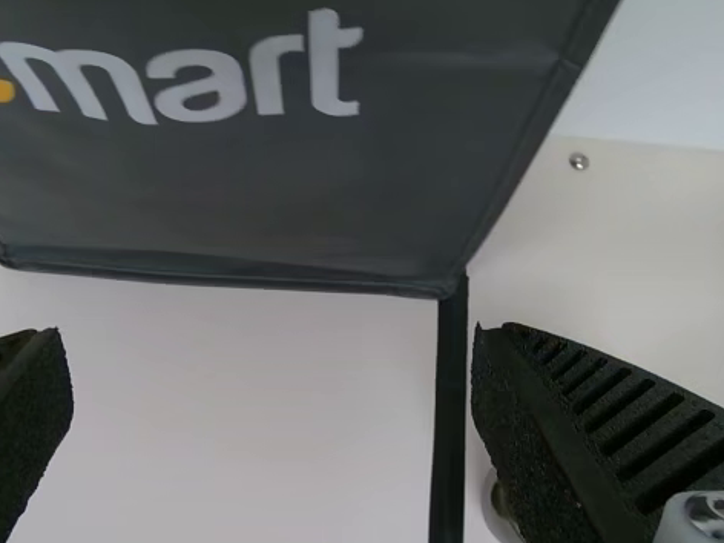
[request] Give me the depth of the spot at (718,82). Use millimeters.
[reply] 390
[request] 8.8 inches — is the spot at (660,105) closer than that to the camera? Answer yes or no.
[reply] no
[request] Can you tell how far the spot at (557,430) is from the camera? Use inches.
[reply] 3.4
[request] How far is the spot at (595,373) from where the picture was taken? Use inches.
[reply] 3.9
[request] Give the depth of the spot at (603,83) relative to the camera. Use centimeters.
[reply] 39.6
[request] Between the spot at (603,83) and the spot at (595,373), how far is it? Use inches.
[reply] 13.6
